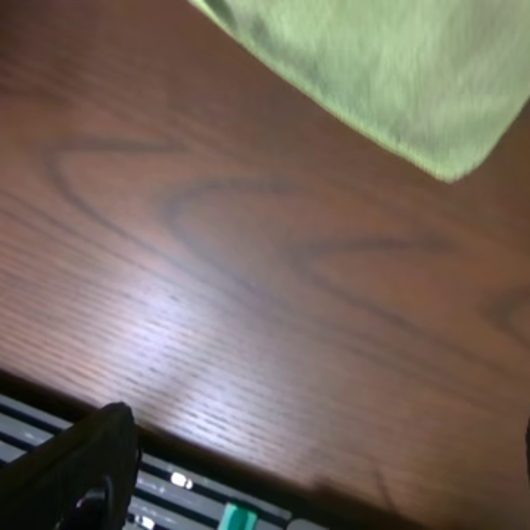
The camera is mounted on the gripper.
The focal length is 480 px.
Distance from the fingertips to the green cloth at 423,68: 10.9 inches.
